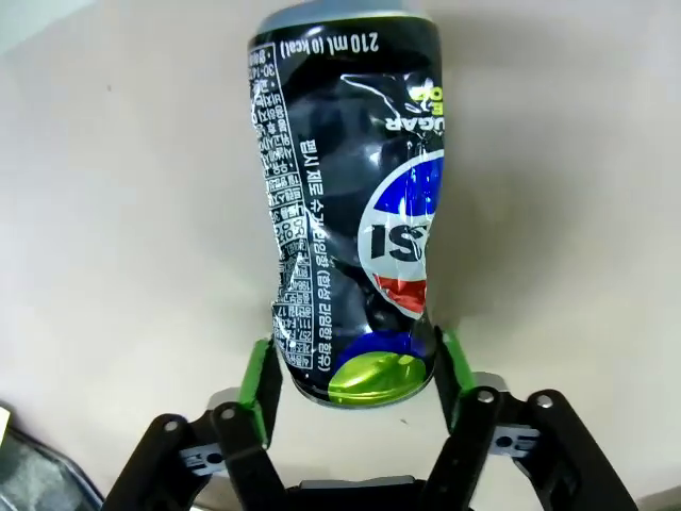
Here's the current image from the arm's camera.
Give me the range from the camera to the bench at 105,213. Answer in a sentence.
The depth is 161 mm.

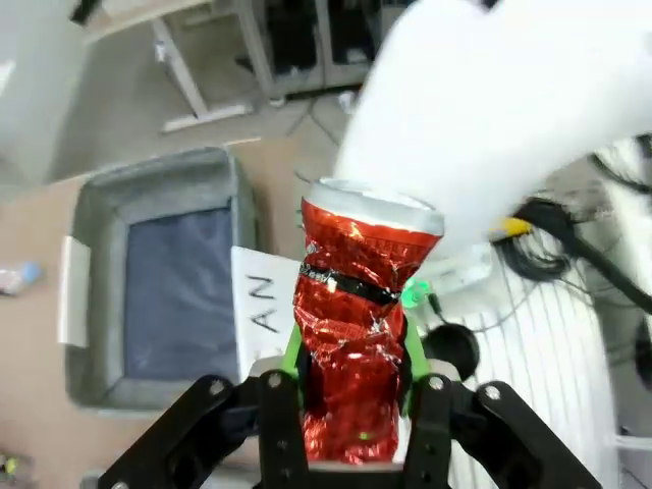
Give me the range from the camera to the spot at pixel 589,290. Answer in a sentence.
The depth is 551 mm.

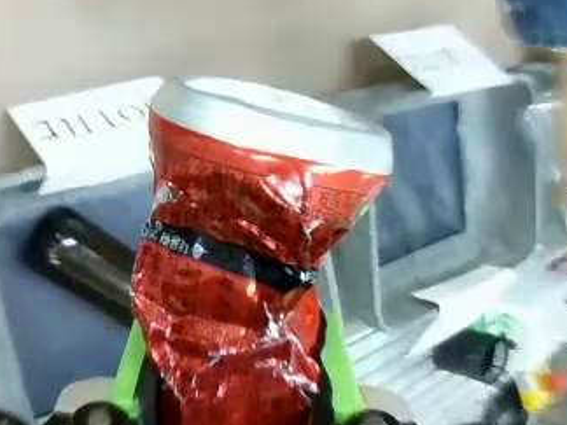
Give me the range from the camera to the dented red can at 251,345. Answer in a sentence.
The depth is 132 mm.

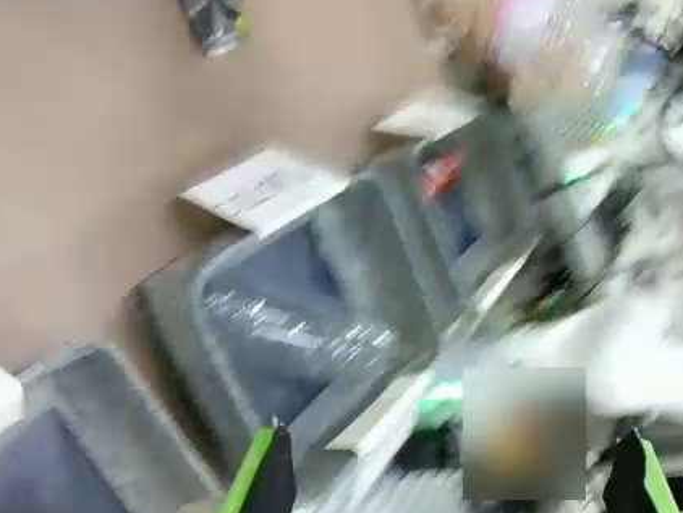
Give me the range from the camera to the spot at pixel 148,376. Answer in a sentence.
The depth is 481 mm.

